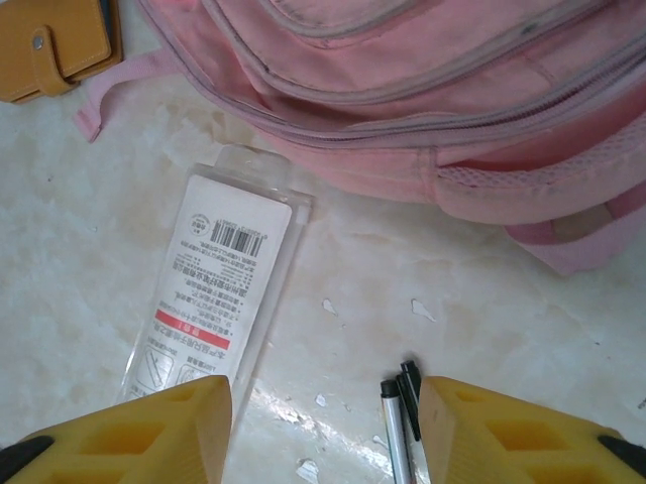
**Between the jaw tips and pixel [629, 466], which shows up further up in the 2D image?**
The jaw tips are further up in the 2D image.

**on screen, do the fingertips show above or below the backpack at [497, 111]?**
The fingertips appear below the backpack at [497, 111] in the image.

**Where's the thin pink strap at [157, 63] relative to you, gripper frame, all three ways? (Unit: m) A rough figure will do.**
0.12 m left, 0.07 m up and 0.24 m forward, relative to the hand.

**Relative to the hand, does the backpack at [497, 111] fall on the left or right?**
Right, that's it.

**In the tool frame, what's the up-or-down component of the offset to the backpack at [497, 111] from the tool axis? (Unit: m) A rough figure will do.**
Moving 0.05 m up aligns it.

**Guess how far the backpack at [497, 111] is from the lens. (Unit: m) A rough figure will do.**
The camera is 0.16 m from the backpack at [497, 111].

